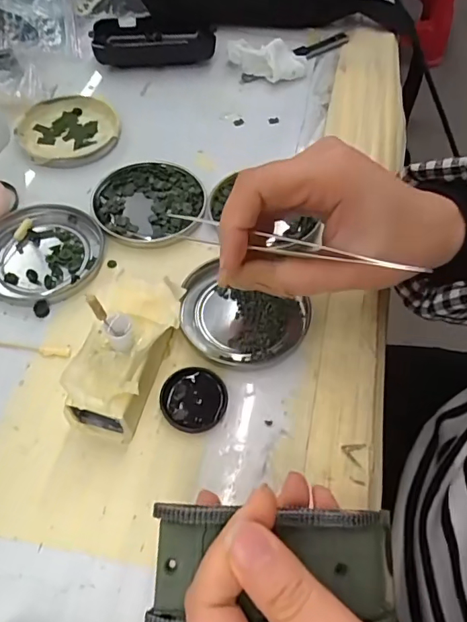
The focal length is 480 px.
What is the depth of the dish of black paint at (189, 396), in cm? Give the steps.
Endpoints: (159, 400), (228, 400)
True size ≈ 3.8 cm
Apparent size = 228 - 159 = 69 px
Depth = focal length · true size / apparent size = 480 · 3.8 / 69 = 26.4 cm
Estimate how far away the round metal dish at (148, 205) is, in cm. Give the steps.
Endpoints: (91, 204), (205, 204)
True size ≈ 8.1 cm
Apparent size = 205 - 91 = 114 px
Depth = focal length · true size / apparent size = 480 · 8.1 / 114 = 34.1 cm
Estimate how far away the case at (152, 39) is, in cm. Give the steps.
Endpoints: (91, 44), (215, 40)
True size ≈ 11.7 cm
Apparent size = √((215 - 91)² + (44 - 40)²) = 124 px
Depth = focal length · true size / apparent size = 480 · 11.7 / 124 = 45.3 cm
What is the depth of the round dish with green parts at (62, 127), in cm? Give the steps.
Endpoints: (15, 130), (121, 130)
True size ≈ 8.5 cm
Apparent size = 121 - 15 = 106 px
Depth = focal length · true size / apparent size = 480 · 8.5 / 106 = 38.5 cm
